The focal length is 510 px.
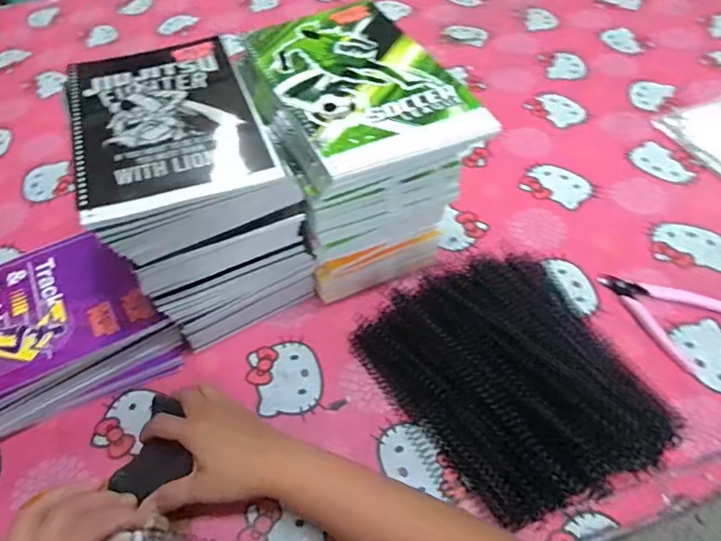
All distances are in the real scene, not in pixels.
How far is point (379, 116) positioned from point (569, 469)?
12.31 inches

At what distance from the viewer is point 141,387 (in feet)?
1.625

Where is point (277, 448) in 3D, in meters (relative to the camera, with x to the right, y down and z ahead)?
(-0.067, 0.139, 0.397)

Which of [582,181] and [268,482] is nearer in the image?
[268,482]

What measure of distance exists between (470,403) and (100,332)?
341mm

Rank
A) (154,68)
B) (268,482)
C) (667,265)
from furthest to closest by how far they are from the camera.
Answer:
(667,265) > (154,68) > (268,482)

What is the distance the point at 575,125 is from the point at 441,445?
0.529 metres

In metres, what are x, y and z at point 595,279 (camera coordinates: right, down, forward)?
(0.255, 0.009, 0.608)

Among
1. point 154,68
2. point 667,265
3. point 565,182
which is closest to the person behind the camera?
point 154,68

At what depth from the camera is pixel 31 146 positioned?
0.699 m

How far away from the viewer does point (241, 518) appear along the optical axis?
1.437 feet

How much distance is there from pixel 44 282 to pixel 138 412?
0.523 ft

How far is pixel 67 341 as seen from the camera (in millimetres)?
434

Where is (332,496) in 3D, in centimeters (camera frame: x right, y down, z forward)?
(-2.3, 16.9, 38.6)

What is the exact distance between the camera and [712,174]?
2.385 ft

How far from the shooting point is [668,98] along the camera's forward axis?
0.828 meters

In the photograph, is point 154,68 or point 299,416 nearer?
point 154,68

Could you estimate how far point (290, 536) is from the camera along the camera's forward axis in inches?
17.12

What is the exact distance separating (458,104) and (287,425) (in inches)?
12.86

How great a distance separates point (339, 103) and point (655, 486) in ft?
1.395

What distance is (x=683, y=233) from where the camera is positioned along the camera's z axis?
0.660 metres

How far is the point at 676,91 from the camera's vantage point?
842 millimetres

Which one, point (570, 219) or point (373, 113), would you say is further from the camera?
point (570, 219)
